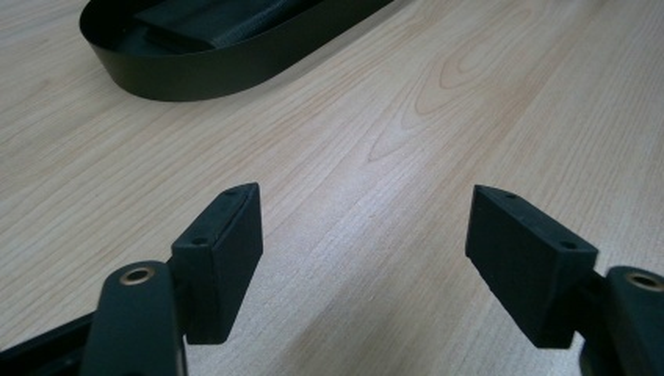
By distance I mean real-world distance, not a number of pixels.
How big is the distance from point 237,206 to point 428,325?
83 mm

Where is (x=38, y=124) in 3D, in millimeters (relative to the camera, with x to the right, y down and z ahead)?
(-178, -39, 204)

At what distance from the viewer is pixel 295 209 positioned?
0.517 ft

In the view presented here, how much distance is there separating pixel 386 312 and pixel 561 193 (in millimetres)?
100

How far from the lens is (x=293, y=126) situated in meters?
0.193

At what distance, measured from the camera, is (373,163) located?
17.2 cm

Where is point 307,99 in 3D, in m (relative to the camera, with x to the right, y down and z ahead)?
(-0.015, -0.054, 0.207)

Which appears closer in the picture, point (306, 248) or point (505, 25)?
point (306, 248)

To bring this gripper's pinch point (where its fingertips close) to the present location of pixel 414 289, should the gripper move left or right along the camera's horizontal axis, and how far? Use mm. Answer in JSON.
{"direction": "right", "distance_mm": 22}

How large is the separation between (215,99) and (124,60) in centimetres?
5.4

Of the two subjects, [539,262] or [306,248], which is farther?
[306,248]

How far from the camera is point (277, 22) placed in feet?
0.775

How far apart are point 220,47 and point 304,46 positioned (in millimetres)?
55

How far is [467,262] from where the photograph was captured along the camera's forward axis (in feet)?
0.449

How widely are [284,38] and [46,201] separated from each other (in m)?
0.156

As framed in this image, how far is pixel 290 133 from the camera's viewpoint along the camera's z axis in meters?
0.189

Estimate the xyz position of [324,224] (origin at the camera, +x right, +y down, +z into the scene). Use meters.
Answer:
(-0.003, 0.016, 0.152)

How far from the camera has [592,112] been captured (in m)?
0.187

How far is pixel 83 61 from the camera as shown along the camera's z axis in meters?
0.247

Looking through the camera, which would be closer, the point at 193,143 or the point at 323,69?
the point at 193,143

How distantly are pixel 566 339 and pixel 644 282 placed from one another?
0.060 feet

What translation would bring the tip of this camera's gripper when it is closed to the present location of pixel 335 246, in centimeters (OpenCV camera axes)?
(-0.8, 1.7, 3.1)

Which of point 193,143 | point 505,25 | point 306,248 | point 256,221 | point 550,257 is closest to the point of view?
point 550,257

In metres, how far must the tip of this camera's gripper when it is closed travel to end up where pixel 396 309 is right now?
0.043

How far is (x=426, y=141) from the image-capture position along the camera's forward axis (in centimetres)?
18.0

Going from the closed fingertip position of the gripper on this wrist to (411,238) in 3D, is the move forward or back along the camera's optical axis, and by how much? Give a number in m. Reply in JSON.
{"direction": "forward", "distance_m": 0.031}

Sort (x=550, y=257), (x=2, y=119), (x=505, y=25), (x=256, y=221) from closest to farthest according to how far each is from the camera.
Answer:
(x=550, y=257)
(x=256, y=221)
(x=2, y=119)
(x=505, y=25)
